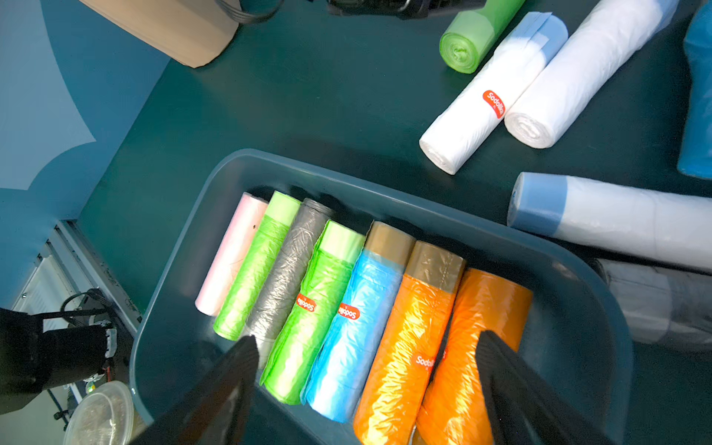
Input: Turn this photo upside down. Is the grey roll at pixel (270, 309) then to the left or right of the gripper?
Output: Right
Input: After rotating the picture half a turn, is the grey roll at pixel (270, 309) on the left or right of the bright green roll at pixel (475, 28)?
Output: Right
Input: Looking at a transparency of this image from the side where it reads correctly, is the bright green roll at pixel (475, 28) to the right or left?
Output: Right
